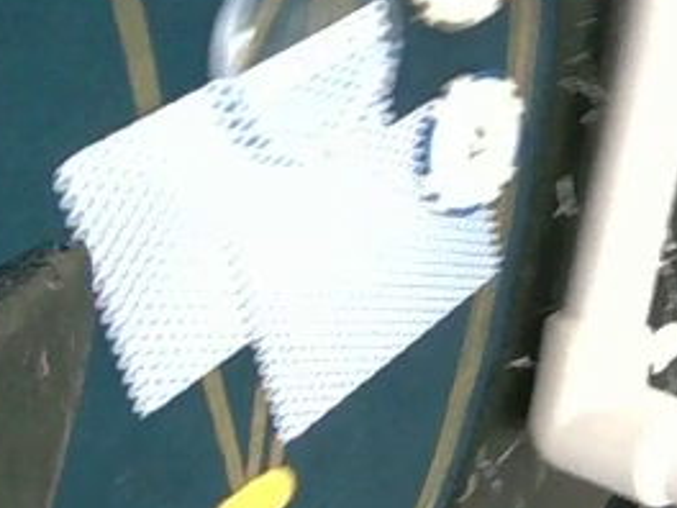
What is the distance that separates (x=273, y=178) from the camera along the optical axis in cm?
25.8

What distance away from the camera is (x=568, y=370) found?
34.7 cm

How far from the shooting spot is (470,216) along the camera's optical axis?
0.314 meters

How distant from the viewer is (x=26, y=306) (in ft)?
0.421

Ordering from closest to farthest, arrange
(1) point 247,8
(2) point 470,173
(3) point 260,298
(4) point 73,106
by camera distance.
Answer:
(4) point 73,106 < (1) point 247,8 < (3) point 260,298 < (2) point 470,173

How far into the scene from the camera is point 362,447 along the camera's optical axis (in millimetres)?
306

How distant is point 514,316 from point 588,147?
6.3 cm

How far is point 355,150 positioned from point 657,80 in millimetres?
117

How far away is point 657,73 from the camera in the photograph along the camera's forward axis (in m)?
0.336

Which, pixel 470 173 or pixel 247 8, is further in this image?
pixel 470 173

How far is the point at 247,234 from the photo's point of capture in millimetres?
256

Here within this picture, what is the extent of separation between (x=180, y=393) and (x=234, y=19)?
0.084 metres

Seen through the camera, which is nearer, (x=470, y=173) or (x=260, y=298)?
(x=260, y=298)

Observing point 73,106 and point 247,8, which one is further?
point 247,8

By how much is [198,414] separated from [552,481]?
17.4 cm

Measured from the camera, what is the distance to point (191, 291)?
0.249 metres

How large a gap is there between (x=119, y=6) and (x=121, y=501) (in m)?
0.108

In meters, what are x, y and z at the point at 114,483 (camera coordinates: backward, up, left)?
(-0.249, -0.049, 0.048)

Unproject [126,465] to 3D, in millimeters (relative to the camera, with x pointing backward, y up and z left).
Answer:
(-250, -45, 45)

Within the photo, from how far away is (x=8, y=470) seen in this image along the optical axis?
0.125m

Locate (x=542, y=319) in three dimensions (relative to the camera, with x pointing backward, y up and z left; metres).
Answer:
(-0.362, -0.021, -0.067)

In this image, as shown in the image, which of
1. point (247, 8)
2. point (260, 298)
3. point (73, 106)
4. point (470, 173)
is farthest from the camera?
point (470, 173)

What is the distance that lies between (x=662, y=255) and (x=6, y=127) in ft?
0.910
